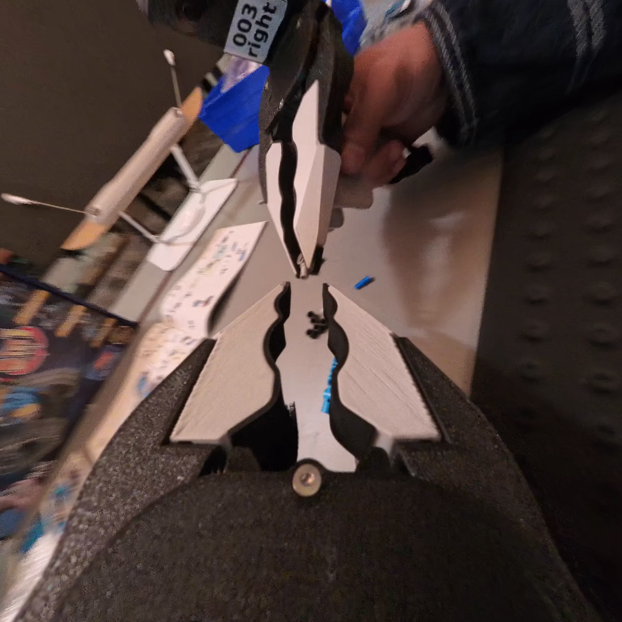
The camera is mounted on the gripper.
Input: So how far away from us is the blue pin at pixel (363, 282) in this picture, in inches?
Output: About 9 in.
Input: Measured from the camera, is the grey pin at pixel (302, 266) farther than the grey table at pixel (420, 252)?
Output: No.
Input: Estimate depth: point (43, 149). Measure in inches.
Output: About 14 in.
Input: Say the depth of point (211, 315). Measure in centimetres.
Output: About 34 cm.
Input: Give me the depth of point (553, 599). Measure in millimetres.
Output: About 40 mm.
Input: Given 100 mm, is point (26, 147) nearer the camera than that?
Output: No.
